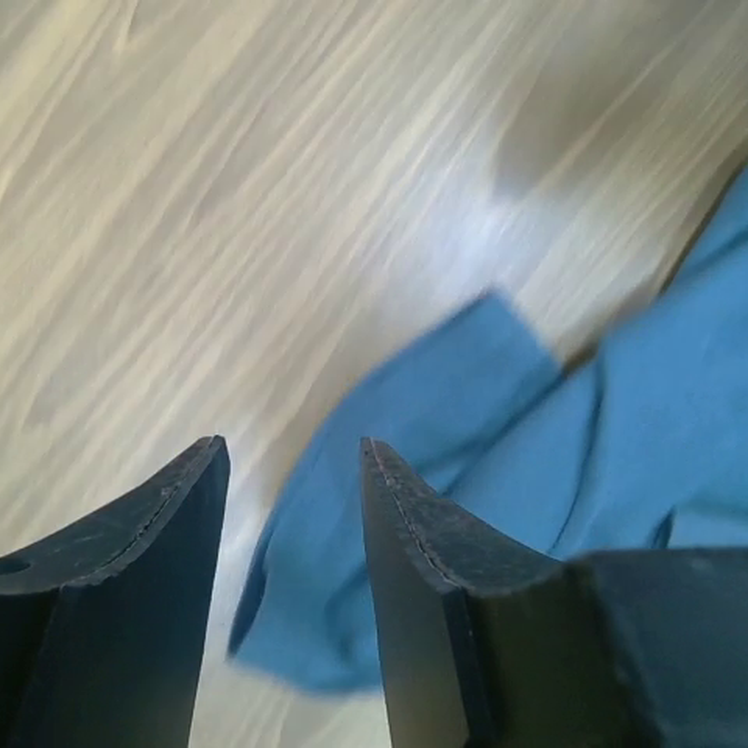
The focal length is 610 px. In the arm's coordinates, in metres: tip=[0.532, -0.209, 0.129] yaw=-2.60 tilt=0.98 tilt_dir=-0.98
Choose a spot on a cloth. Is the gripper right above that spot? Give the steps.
Cloth: pixel (670, 443)
Where the gripper would land: (320, 443)
Gap right in the picture ≈ 0.139 m
Gap up in the picture ≈ -0.001 m
Picture right, in the arm's axes = (cos(yaw), sin(yaw)) = (cos(-2.60), sin(-2.60)) = (-0.857, -0.516)
Picture up, in the arm's axes = (-sin(yaw), cos(yaw)) = (0.516, -0.857)
Move = gap right × picture right + gap up × picture up = 0.139 × (-0.857, -0.516) + (-0.001) × (0.516, -0.857) = (-0.120, -0.071) m
Goal = tip + move = (0.532, -0.209) + (-0.120, -0.071) = (0.412, -0.280) m
Distance to move = √((-0.120)² + (-0.071)²) = 0.139 m
Lined up (within 0.02 m)? 0.139 ≥ 0.02, so no
